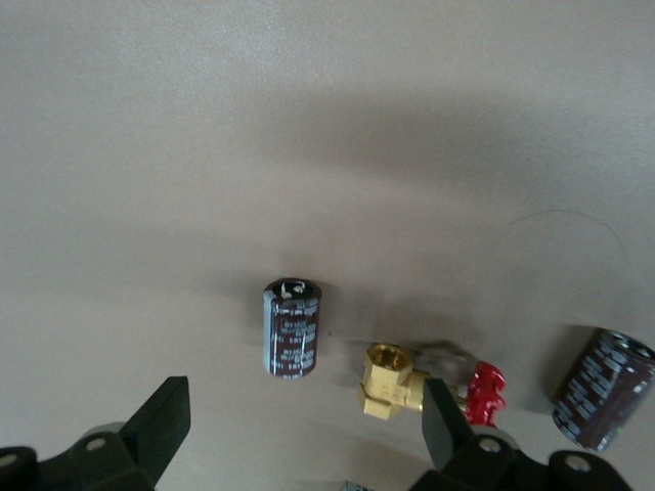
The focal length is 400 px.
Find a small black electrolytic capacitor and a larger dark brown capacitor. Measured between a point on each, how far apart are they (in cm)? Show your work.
Small black electrolytic capacitor: at (293, 328), depth ~ 20.0 cm
Larger dark brown capacitor: at (604, 389), depth ~ 21.0 cm
Difference across the image ~ 16.8 cm
Depth difference = 21.0 - 20.0 = 1.0 cm
Distance = sqrt(difference across the image**2 + depth difference**2) = sqrt(16.8**2 + 1.0**2) = 16.8 cm
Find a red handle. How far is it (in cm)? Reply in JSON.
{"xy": [485, 393], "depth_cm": 19.8}
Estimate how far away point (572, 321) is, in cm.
22.2
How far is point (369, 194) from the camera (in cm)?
20.3
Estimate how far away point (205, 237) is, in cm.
21.6
